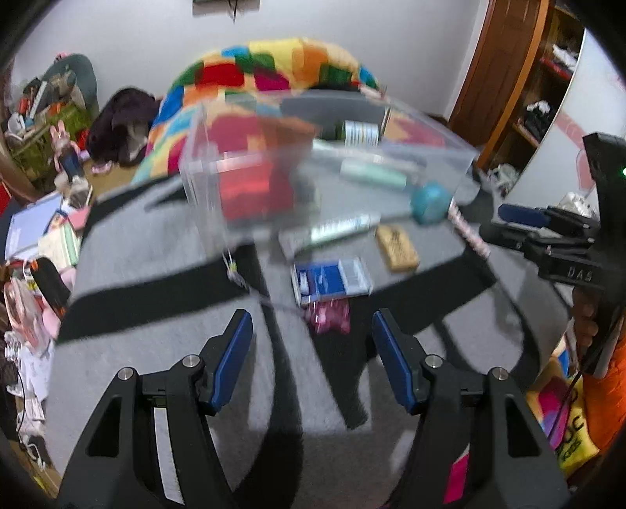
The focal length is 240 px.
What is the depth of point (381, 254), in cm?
18.4
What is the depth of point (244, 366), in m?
0.121
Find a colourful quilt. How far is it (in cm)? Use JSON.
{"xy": [288, 64], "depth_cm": 65.0}
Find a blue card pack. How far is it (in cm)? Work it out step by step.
Location: (316, 281)
Edges: (293, 286), (366, 272)
Span in pixels = √((366 - 293)² + (286 - 272)²) = 74 px
Real span ≈ 5.0 cm
Depth = focal length · real span / span in pixels = 240 · 5.0 / 74 = 16.2 cm
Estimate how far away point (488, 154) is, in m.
1.097
